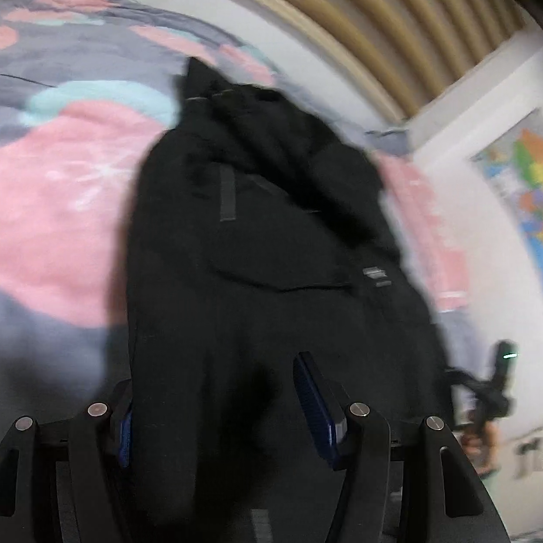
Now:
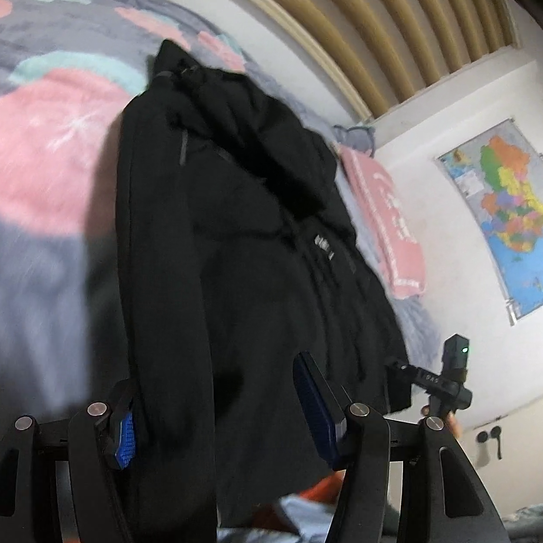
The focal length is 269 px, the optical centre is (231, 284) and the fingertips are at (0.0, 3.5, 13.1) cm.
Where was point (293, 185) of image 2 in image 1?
[348, 217]
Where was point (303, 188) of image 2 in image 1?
[358, 218]
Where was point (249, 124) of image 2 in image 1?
[295, 151]
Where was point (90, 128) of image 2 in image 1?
[122, 175]
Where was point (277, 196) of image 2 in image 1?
[329, 228]
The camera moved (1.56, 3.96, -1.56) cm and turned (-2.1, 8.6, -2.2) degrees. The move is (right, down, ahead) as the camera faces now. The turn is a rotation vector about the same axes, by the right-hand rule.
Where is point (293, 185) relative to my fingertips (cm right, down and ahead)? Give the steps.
Match in image 1: (348, 217)
Lens distortion: too large to triangulate
Estimated depth: about 31.6 cm
Right of the camera: about 7.8 cm
Down from the camera: about -12.5 cm
From the fingertips = (right, down, depth) - fingertips = (7.8, -12.5, 31.6) - (0.0, 3.5, 13.1) = (7.8, -16.0, 18.5) cm
Would the fingertips close on that exact spot? no
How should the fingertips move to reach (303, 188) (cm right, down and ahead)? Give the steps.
Match in image 1: (358, 218)
Lens distortion: too large to triangulate
Estimated depth: about 31.6 cm
Right of the camera: about 9.1 cm
Down from the camera: about -12.2 cm
From the fingertips = (right, down, depth) - fingertips = (9.1, -12.2, 31.6) - (0.0, 3.5, 13.1) = (9.1, -15.7, 18.5) cm
Would the fingertips close on that exact spot? no
